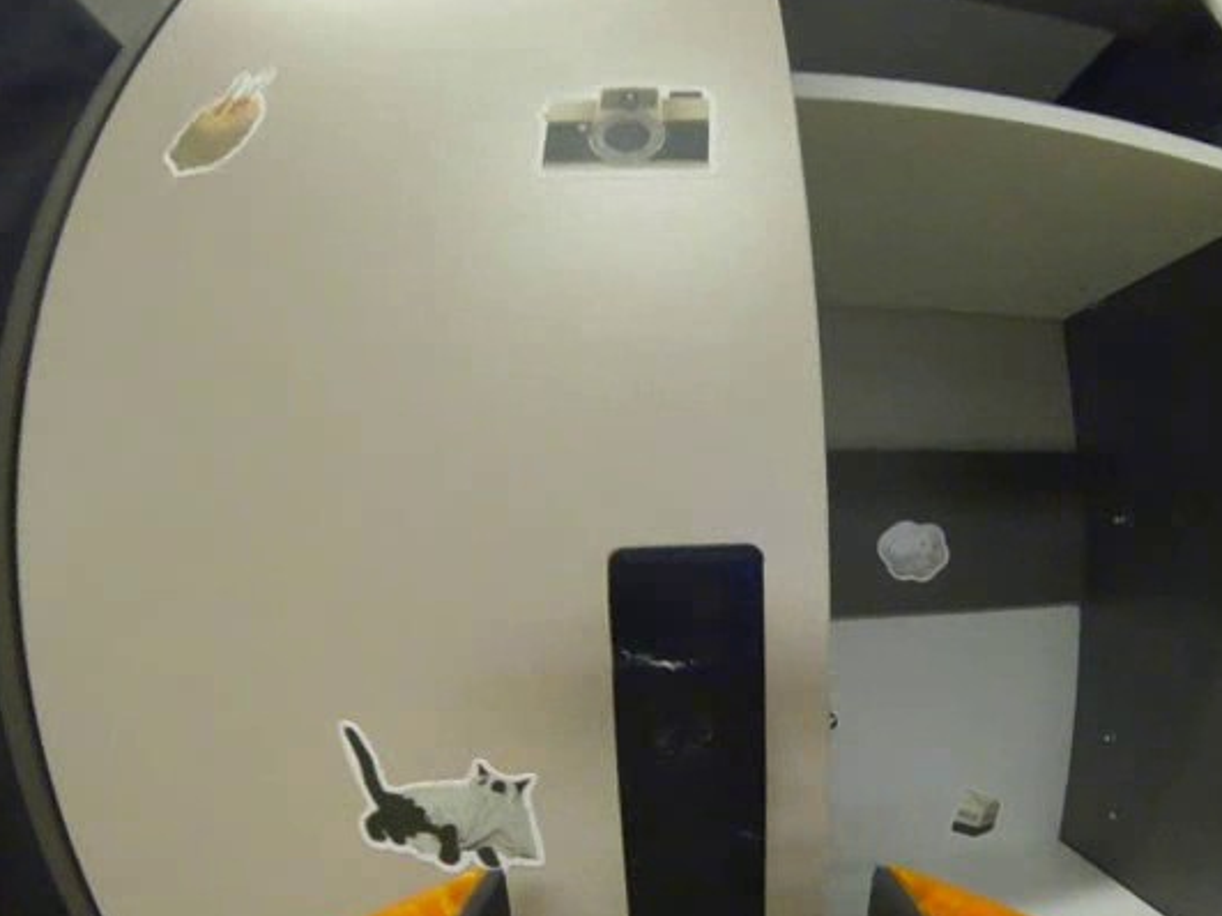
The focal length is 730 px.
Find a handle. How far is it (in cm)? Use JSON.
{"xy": [689, 799], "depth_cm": 13.1}
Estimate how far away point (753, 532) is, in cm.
16.2
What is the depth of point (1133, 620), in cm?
41.9
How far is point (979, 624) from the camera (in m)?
0.509
